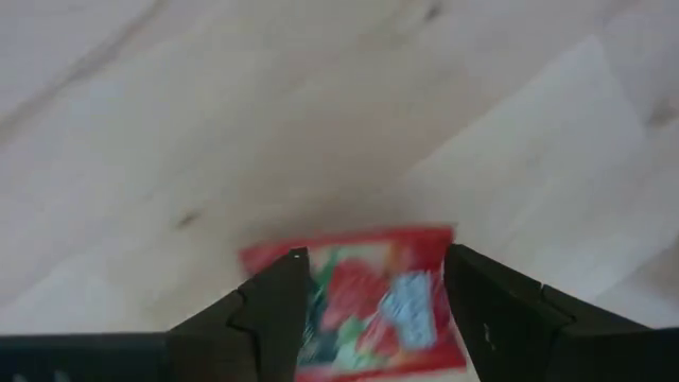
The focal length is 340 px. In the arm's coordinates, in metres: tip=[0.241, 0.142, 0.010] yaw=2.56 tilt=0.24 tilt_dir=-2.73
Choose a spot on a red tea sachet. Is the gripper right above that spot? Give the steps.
Red tea sachet: at (370, 302)
Going straight down, the gripper lands at: (362, 237)
Gap right in the image ≈ 0.002 m
Gap up in the image ≈ -0.024 m
Image right, in the arm's axes = (cos(yaw), sin(yaw)) = (cos(2.56), sin(2.56)) = (-0.836, 0.549)
Image up, in the arm's axes = (-sin(yaw), cos(yaw)) = (-0.549, -0.836)
Move = gap right × image right + gap up × image up = 0.002 × (-0.836, 0.549) + (-0.024) × (-0.549, -0.836) = (0.012, 0.021) m
New position = tip + move = (0.241, 0.142) + (0.012, 0.021) = (0.253, 0.163) m
Length of the move = √(0.012² + 0.021²) = 0.024 m
Lined up (within 0.02 m)? 0.024 ≥ 0.02, so no
